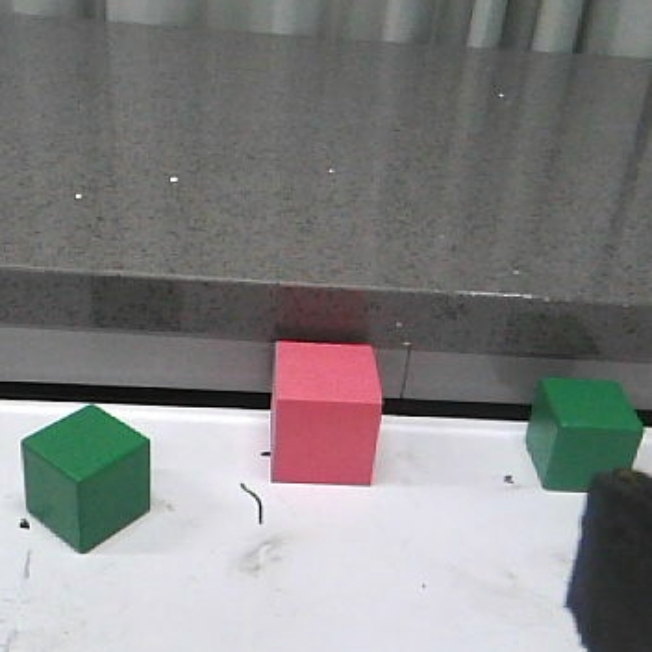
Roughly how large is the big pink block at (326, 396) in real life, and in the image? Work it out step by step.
Physical span ≈ 8.0 cm
Endpoints: (324, 481), (328, 344)
Span in pixels = √((328 − 324)² + (481 − 344)²) = 137 px
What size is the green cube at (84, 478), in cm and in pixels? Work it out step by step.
Physical span ≈ 7.3 cm
Endpoints: (27, 508), (148, 447)
Span in pixels = √((148 − 27)² + (508 − 447)²) = 136 px
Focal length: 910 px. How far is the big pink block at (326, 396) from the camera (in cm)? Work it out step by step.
Depth = focal length × physical span / span in pixels = 910 × 8.0 / 137 = 53.1 cm
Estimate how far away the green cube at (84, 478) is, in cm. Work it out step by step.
Depth = focal length × physical span / span in pixels = 910 × 7.3 / 136 = 48.8 cm
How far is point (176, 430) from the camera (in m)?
0.563
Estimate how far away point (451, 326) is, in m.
0.557
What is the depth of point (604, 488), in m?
0.096
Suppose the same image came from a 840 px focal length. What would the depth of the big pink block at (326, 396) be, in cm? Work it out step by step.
Depth = focal length × physical span / span in pixels = 840 × 8.0 / 137 = 49.1 cm
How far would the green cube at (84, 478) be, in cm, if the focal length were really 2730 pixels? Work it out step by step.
Depth = focal length × physical span / span in pixels = 2730 × 7.3 / 136 = 146.5 cm
